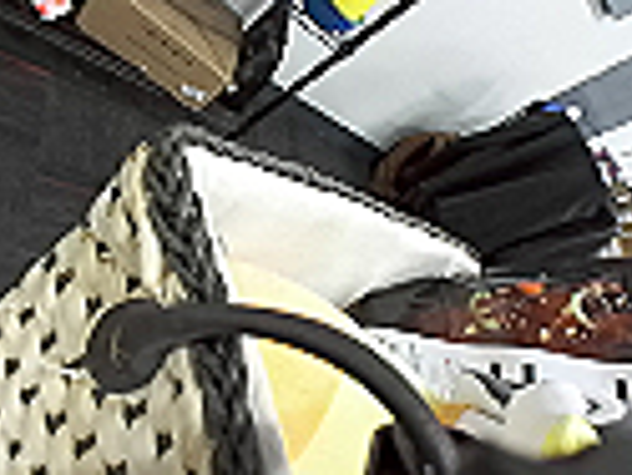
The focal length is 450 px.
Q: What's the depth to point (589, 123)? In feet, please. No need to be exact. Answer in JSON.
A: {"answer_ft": 7}
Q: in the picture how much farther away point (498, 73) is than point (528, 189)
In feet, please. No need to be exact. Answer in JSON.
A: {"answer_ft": 1}
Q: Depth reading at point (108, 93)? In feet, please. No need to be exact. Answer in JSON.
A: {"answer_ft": 4}
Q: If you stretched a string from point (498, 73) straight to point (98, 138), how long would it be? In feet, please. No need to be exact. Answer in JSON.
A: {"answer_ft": 5}
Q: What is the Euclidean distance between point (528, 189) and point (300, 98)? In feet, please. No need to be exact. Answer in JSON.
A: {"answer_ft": 3}
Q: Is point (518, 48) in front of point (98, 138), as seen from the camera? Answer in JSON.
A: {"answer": false}
